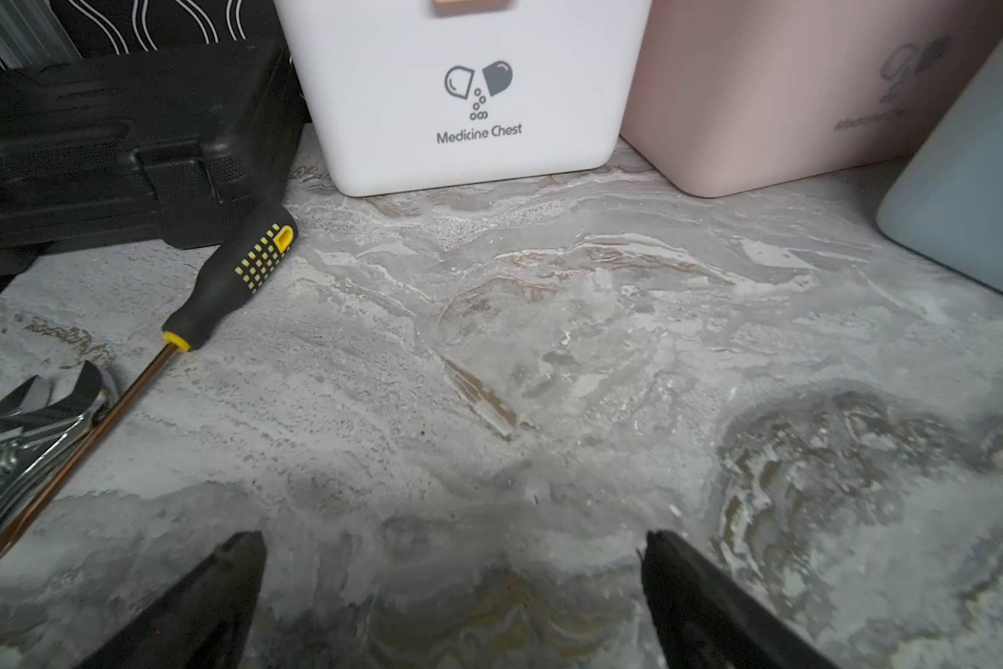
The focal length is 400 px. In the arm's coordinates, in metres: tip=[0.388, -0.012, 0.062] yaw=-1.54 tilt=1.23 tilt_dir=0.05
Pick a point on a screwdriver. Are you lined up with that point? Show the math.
Screwdriver: pixel (244, 261)
Going straight down, the gripper lands at: (464, 606)
Error right in the image ≈ -0.117 m
Error up in the image ≈ 0.148 m
Image right, in the arm's axes = (cos(yaw), sin(yaw)) = (cos(-1.54), sin(-1.54)) = (0.031, -1.000)
Image up, in the arm's axes = (-sin(yaw), cos(yaw)) = (1.000, 0.031)
Move = error right × image right + error up × image up = -0.117 × (0.031, -1.000) + 0.148 × (1.000, 0.031) = (0.144, 0.122) m
New position = tip + move = (0.388, -0.012) + (0.144, 0.122) = (0.532, 0.110) m
Distance to move = √(0.144² + 0.122²) = 0.189 m
Lined up (within 0.02 m)? 0.189 ≥ 0.02, so no
